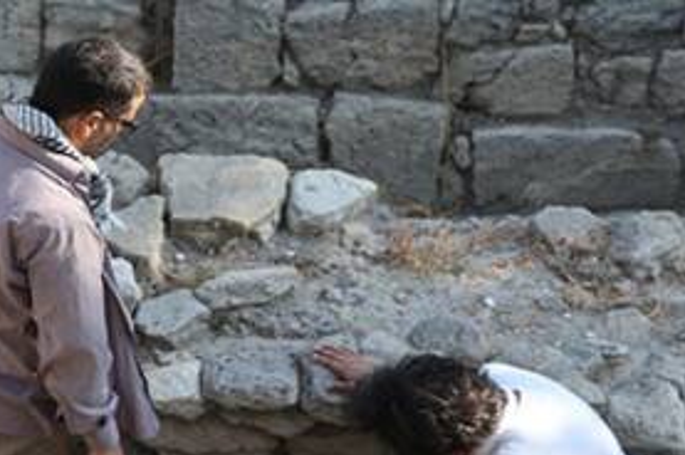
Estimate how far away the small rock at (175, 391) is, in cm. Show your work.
Opposite edges: (184, 356), (185, 419)
Actual span ~ 17.9 cm
Apparent span = sqrt((185 - 184)**2 + (419 - 356)**2) = 63 px
Focal length ~ 1660 px
Distance = focal length * actual span / apparent span = 1660 * 17.9 / 63 = 471.7 cm
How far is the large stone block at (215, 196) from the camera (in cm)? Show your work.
Opposite edges: (160, 190), (286, 196)
Actual span ~ 39.8 cm
Apparent span = sqrt((286 - 160)**2 + (196 - 190)**2) = 126 px
Distance = focal length * actual span / apparent span = 1660 * 39.8 / 126 = 524.3 cm
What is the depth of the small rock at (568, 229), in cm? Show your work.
Opposite edges: (529, 226), (606, 231)
Actual span ~ 24.1 cm
Apparent span = sqrt((606 - 529)**2 + (231 - 226)**2) = 77 px
Distance = focal length * actual span / apparent span = 1660 * 24.1 / 77 = 519.6 cm
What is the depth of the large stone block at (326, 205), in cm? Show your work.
Opposite edges: (286, 201), (378, 201)
Actual span ~ 29.4 cm
Apparent span = 378 - 286 = 92 px
Distance = focal length * actual span / apparent span = 1660 * 29.4 / 92 = 530.5 cm
